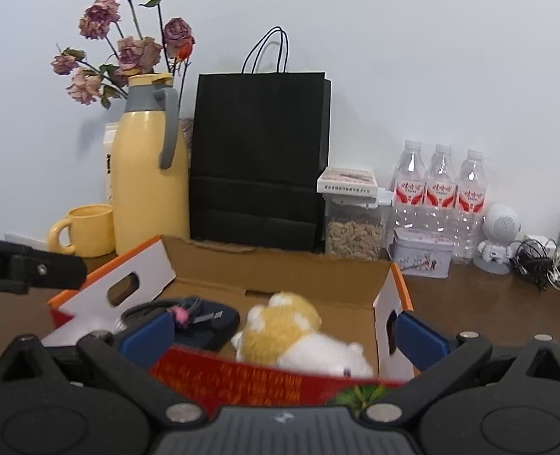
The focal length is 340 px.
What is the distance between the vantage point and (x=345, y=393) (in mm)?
217

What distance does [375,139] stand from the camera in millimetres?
647

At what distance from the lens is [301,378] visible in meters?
0.219

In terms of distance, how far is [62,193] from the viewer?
0.903 m

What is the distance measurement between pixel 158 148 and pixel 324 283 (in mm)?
326

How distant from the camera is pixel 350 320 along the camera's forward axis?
411 millimetres

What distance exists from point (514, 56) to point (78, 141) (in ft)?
3.647

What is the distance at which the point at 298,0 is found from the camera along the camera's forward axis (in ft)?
1.976

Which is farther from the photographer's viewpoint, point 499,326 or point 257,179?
point 257,179

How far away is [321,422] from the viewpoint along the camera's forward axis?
0.053 metres

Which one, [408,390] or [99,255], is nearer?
[408,390]

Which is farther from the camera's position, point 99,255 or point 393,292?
point 99,255

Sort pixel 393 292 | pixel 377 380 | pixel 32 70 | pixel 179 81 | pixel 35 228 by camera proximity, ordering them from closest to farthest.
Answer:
pixel 377 380, pixel 393 292, pixel 179 81, pixel 32 70, pixel 35 228

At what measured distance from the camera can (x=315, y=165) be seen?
1.886 ft

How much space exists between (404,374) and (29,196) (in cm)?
122.7

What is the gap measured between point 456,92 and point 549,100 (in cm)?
22.5

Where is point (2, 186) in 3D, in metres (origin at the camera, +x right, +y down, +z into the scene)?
(-1.074, -0.162, 0.992)

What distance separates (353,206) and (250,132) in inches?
8.88

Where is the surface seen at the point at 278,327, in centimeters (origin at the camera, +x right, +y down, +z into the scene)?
(-0.1, 8.2, 27.1)

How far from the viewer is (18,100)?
0.873m

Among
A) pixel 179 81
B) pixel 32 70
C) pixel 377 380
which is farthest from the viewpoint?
pixel 32 70

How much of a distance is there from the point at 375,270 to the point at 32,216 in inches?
44.74

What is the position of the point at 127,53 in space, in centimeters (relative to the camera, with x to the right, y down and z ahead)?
(-26.8, -30.4, 50.0)
